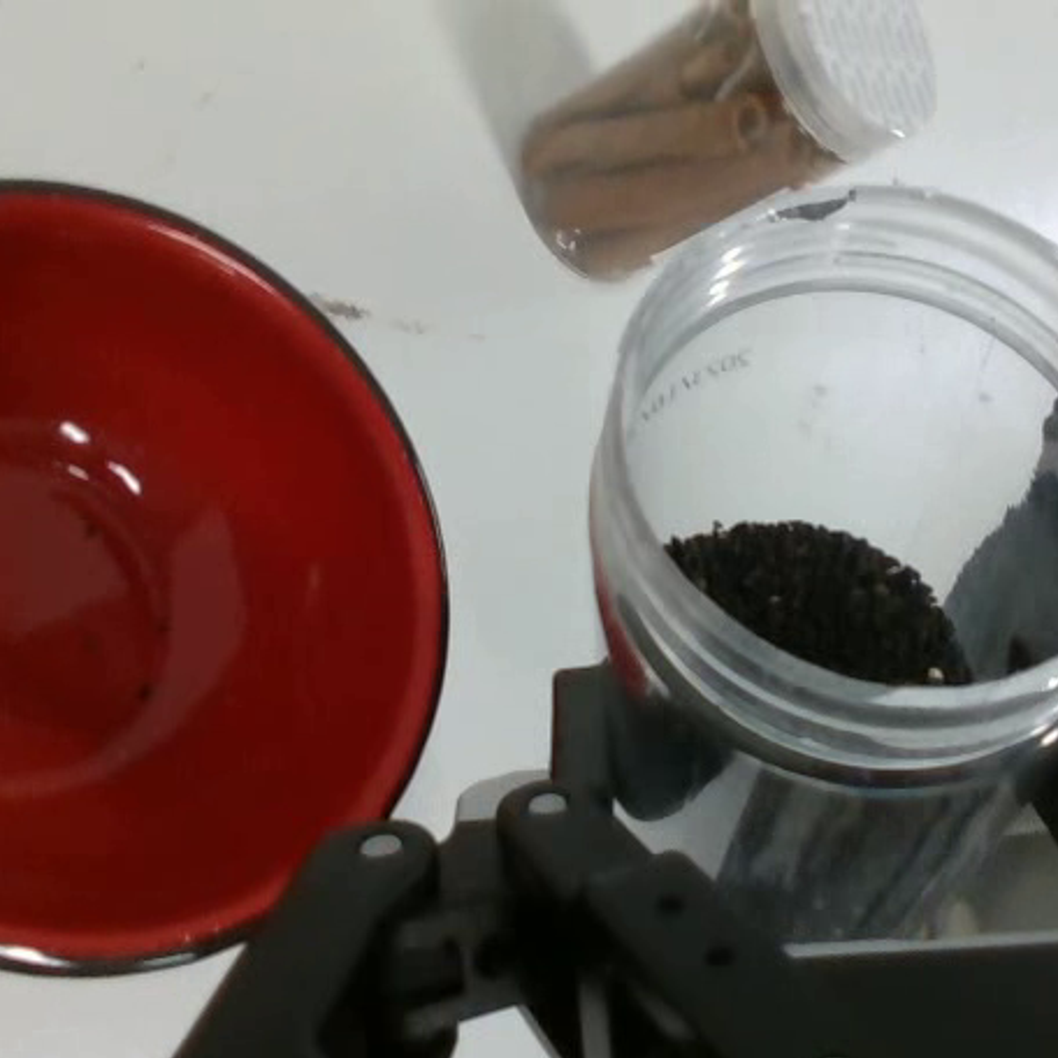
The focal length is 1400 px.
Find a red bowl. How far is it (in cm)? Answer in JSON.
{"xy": [77, 583], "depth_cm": 32.2}
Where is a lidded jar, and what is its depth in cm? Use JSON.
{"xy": [660, 161], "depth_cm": 42.2}
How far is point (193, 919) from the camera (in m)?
0.268
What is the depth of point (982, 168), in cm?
68.9
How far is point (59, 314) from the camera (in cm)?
30.0
